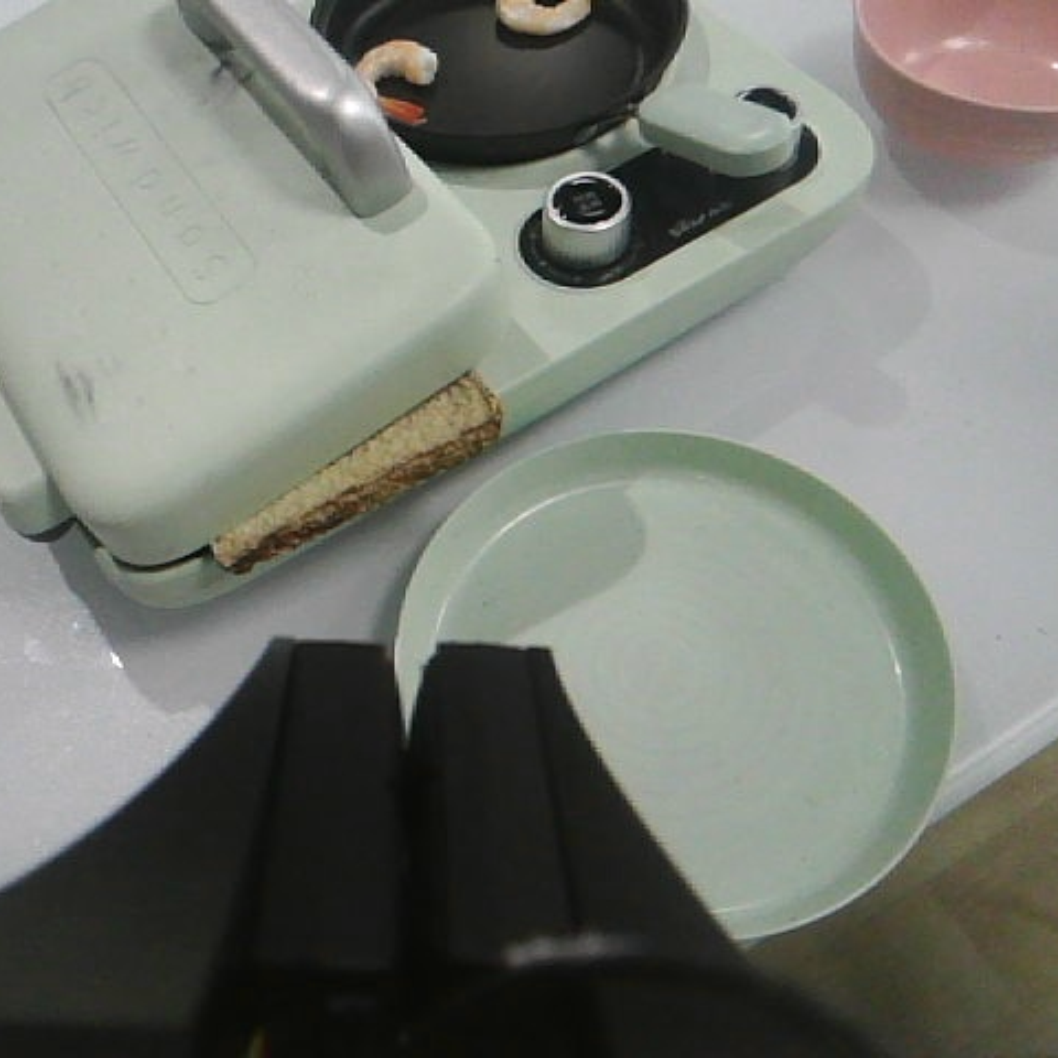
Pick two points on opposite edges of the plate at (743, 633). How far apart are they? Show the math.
Actual size: about 18.3 cm
Opposite edges: (476, 492), (929, 817)
Size in pixels = sqrt((929 - 476)^2 + (817 - 492)^2) = 558 px
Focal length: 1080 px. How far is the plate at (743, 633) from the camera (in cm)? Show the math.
Distance from the camera = focal length * actual size / size in pixels = 1080 * 18.3 / 558 = 35.4 cm
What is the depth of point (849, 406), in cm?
44.2
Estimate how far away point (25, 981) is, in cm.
6.2
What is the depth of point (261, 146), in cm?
38.8
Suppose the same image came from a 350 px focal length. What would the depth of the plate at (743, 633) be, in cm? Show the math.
Distance from the camera = focal length * actual size / size in pixels = 350 * 18.3 / 558 = 11.5 cm
